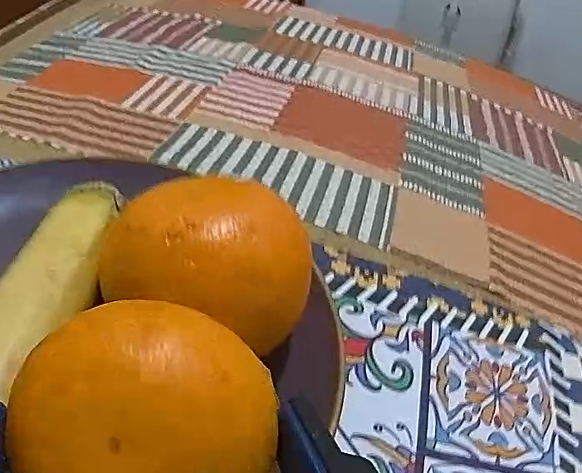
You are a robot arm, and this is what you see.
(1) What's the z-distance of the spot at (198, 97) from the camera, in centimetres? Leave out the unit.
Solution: 72
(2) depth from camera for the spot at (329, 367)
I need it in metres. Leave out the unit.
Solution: 0.16
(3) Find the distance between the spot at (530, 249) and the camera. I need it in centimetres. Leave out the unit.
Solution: 60
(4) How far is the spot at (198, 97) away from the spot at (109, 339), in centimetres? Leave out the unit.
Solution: 67
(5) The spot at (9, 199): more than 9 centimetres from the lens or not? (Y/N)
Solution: Y
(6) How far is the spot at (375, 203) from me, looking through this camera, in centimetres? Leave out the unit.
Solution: 60
